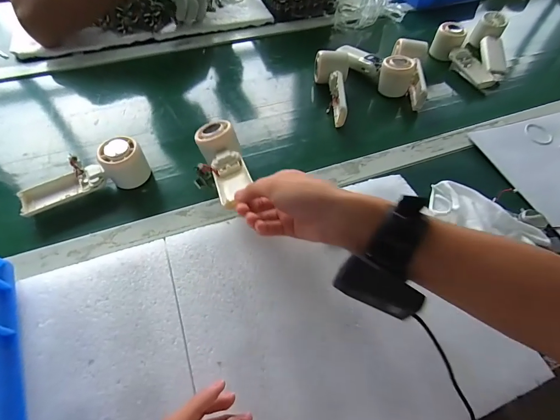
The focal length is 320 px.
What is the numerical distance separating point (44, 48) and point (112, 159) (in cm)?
42.5

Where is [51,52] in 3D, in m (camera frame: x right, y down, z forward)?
(-0.467, -0.322, 0.651)

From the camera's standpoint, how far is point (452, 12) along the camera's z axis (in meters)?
0.891

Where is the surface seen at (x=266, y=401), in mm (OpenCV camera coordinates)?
(-12, 173, 290)

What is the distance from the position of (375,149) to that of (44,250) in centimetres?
48.8

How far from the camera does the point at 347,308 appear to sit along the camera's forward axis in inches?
12.60

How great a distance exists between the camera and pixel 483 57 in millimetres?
671

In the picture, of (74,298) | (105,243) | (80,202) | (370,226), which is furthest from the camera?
(80,202)

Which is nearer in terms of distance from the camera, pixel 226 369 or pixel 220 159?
pixel 226 369

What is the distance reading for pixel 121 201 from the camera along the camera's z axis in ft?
1.518

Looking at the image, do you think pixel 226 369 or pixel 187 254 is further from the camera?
pixel 187 254

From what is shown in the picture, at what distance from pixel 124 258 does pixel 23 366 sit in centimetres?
12.7

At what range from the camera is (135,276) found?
0.348 m

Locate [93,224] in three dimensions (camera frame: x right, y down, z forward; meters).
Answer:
(-0.257, 0.020, 0.439)

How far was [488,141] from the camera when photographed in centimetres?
53.5

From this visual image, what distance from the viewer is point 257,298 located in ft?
1.110

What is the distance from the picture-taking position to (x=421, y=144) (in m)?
0.529

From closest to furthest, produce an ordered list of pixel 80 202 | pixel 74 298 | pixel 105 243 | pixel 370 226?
pixel 370 226 < pixel 74 298 < pixel 105 243 < pixel 80 202

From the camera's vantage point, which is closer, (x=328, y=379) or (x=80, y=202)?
(x=328, y=379)

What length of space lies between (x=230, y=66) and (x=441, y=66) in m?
0.523

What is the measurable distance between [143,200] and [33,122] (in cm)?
154.5

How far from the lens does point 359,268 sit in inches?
10.55

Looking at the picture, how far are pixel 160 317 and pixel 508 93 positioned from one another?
75.5 centimetres
